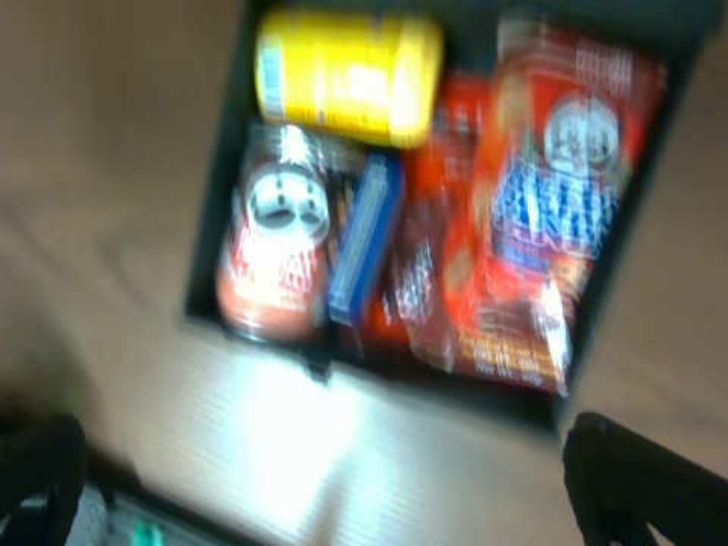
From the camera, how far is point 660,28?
0.649 ft

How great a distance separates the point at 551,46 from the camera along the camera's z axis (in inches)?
8.14

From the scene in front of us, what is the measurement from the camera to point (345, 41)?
0.778 ft

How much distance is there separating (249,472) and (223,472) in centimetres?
2.0

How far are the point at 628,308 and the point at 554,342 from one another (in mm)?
99

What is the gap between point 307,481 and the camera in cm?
34.2

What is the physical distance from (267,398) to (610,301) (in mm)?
224

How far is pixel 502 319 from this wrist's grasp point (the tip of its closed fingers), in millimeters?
141

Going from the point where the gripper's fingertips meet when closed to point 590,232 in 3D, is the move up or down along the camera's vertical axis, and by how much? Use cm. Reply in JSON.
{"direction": "up", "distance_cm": 5.1}

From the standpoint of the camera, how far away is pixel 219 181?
0.26 m

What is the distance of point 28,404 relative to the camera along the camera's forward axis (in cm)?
37.1

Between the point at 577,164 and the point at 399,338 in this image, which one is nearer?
the point at 577,164

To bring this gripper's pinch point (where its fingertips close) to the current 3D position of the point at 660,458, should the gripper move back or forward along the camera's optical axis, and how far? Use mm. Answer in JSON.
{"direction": "back", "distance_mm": 17}

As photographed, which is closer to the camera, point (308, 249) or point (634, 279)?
point (308, 249)

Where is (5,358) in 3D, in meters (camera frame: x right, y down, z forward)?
(-0.287, 0.069, 0.368)

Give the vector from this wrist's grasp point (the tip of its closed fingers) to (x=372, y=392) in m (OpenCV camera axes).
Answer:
(0.013, 0.044, 0.230)

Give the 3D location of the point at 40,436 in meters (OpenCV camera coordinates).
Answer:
(-0.053, 0.027, 0.076)

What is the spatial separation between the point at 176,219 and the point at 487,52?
0.716 feet

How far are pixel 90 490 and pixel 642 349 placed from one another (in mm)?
383

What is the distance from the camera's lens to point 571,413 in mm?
307

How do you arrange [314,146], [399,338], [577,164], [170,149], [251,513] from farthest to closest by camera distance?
[251,513]
[170,149]
[399,338]
[314,146]
[577,164]

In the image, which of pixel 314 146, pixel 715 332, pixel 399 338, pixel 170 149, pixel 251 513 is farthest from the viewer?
pixel 251 513

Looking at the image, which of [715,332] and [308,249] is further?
[715,332]

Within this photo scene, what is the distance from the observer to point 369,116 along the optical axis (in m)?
0.25

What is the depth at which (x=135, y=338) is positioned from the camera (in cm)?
34.7

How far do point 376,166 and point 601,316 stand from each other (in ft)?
0.52

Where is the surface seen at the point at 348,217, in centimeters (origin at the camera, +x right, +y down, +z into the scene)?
(-0.9, -2.9, 25.5)
